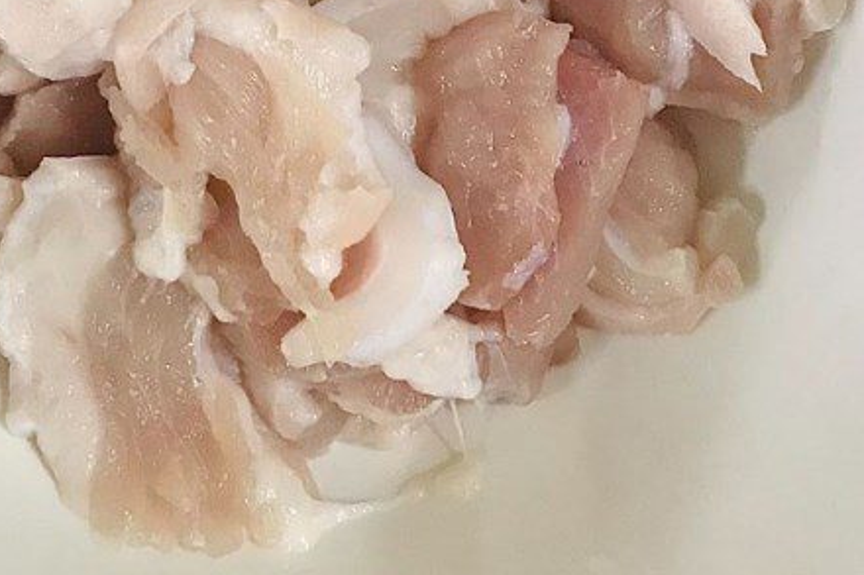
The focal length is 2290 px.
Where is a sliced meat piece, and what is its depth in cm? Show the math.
Position in the image: (134, 383)
Edges: (20, 207), (236, 544)
Size in pixels = √((236 - 20)² + (544 - 207)²) = 400 px
Real size ≈ 4.7 cm
Depth = focal length × real size / size in pixels = 2290 × 4.7 / 400 = 26.9 cm
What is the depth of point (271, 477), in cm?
27.0
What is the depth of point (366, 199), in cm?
25.5
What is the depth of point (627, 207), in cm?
27.6
